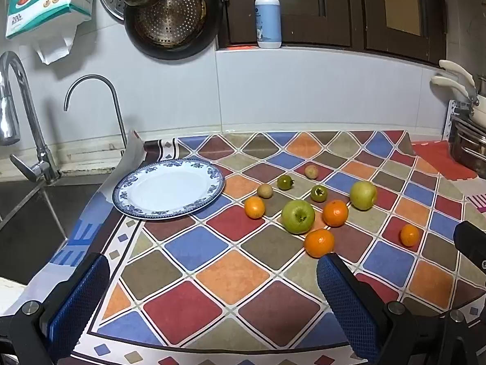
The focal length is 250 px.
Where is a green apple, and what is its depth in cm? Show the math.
Pixel: (298, 216)
Edges: (298, 199), (298, 233)
Size in the image = 233 - 199 = 34 px
Real size: about 4.7 cm
Depth = focal length * real size / size in the image = 250 * 4.7 / 34 = 34.6 cm
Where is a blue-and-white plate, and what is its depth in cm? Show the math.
Pixel: (171, 188)
Edges: (113, 202), (222, 176)
Size in the image = sqrt((222 - 113)^2 + (202 - 176)^2) = 112 px
Real size: about 21.5 cm
Depth = focal length * real size / size in the image = 250 * 21.5 / 112 = 48.0 cm
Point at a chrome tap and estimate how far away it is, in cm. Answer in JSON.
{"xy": [7, 121], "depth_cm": 33.8}
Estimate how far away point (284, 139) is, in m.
0.586
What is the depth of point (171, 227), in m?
0.384
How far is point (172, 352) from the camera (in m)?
0.208
